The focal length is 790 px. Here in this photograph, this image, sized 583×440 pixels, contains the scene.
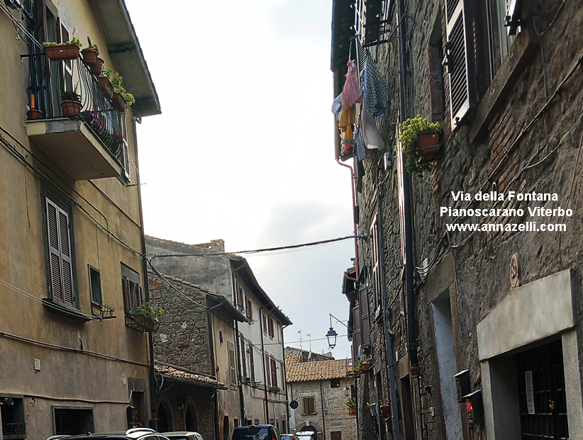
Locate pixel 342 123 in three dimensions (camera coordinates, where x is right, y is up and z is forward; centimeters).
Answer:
(87, 164, 1347)

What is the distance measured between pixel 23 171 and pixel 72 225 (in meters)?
1.92

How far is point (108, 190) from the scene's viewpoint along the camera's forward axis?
14748mm

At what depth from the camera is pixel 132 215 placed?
16.6m

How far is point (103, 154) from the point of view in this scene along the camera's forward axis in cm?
1182

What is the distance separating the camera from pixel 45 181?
1117cm

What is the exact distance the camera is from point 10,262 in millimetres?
9446

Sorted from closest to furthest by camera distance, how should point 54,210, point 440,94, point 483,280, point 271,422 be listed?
point 483,280 → point 440,94 → point 54,210 → point 271,422

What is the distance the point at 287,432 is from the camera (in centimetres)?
4675

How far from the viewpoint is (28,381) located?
964 centimetres

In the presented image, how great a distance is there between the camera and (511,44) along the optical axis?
527cm

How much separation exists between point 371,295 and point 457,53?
13243 millimetres

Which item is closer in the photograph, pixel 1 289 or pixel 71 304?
pixel 1 289

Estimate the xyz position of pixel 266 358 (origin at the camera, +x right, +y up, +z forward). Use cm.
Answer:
(-132, -727, 4121)

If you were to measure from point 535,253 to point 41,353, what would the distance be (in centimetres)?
724

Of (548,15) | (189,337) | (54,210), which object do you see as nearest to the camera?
(548,15)

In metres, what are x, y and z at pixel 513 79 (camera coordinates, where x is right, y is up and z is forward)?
(1.43, 0.91, 5.12)

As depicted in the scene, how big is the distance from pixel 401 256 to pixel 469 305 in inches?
183

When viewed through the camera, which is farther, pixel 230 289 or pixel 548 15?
pixel 230 289

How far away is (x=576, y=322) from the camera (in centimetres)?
418

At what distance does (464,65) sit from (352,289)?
2278 cm

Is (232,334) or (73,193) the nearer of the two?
(73,193)

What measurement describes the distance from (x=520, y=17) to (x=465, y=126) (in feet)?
6.83
